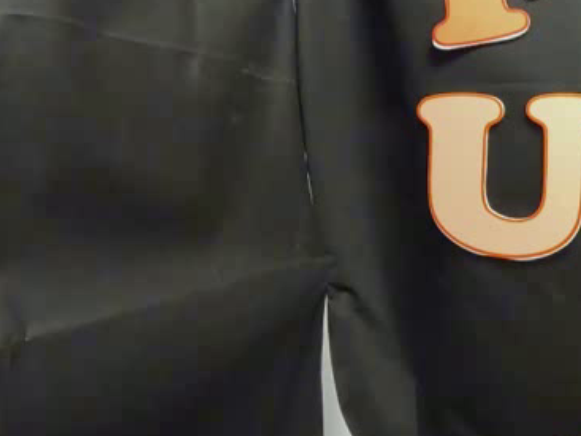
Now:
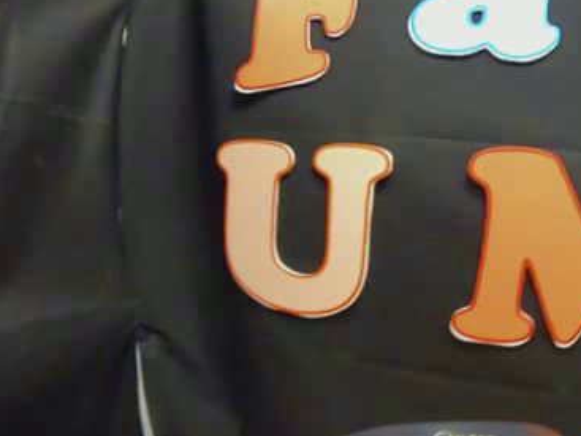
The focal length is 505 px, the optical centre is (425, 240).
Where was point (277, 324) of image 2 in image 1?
[484, 271]
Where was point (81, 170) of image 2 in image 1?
[271, 129]
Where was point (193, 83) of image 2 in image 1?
[373, 45]
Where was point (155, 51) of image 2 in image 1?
[326, 16]
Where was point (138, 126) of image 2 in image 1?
[322, 87]
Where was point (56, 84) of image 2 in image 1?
[240, 45]
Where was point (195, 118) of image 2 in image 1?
[378, 79]
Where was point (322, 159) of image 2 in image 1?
[535, 108]
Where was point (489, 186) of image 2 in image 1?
out of view
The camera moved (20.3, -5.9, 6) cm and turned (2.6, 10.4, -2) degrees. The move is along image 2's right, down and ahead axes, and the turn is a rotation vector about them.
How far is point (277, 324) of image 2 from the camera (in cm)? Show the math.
In image 1: (484, 271)
Lens distortion: too large to triangulate
Estimated depth ≈ 84.7 cm
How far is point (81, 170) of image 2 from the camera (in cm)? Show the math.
In image 1: (271, 129)
Lens distortion: too large to triangulate
Estimated depth ≈ 78.2 cm
